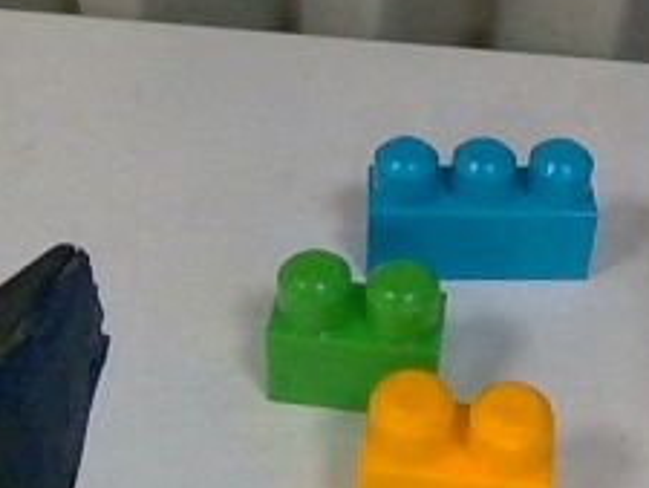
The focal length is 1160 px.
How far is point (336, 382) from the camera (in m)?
0.425
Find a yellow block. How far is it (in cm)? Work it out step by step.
Location: (454, 475)
Edges: (363, 449), (552, 472)
Size in pixels = √((552 − 363)² + (472 − 449)²) = 190 px
Actual size ≈ 6.1 cm
Depth = focal length × actual size / size in pixels = 1160 × 6.1 / 190 = 37.2 cm
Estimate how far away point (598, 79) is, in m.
0.650
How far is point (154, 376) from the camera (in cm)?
44.4
